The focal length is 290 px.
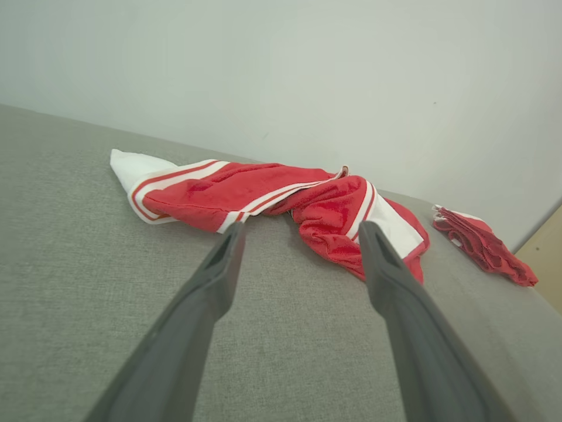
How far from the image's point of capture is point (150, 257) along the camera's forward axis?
224 millimetres

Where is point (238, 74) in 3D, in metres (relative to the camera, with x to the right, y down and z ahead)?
(-0.080, -0.264, 0.556)

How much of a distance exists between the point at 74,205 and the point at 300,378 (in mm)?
229

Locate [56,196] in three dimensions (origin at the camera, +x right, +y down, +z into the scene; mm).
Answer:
(-189, -12, 244)

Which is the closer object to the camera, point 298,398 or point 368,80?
point 298,398

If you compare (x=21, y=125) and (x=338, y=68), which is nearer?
(x=21, y=125)

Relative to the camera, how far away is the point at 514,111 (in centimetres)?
76.2

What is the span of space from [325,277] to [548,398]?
0.895 ft

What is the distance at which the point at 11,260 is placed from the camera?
18.6cm

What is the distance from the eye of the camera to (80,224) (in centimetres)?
22.8

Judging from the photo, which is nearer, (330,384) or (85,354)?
(85,354)

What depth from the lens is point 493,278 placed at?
42.0 centimetres

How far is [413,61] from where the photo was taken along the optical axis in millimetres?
621

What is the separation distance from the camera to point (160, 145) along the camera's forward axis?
0.40 m

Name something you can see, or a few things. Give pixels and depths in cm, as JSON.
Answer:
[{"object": "garment", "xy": [273, 196], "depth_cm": 28.4}]

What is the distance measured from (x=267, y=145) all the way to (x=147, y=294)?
0.50 metres

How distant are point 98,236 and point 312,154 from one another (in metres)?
0.54

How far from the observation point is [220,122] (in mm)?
598
